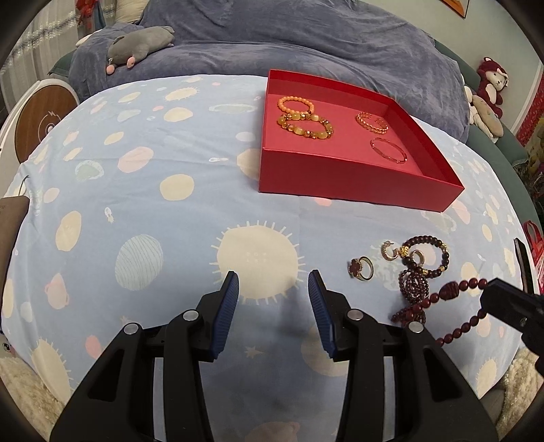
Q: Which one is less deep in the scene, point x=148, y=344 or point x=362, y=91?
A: Point x=148, y=344.
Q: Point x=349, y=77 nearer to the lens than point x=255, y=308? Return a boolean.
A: False
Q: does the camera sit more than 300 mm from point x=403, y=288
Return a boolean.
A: False
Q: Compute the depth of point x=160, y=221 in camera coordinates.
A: ~159 mm.
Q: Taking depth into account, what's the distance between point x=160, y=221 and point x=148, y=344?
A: ~117 mm.
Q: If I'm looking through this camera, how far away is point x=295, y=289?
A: ~143 mm.
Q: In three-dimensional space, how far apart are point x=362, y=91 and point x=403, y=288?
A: ~331 mm.
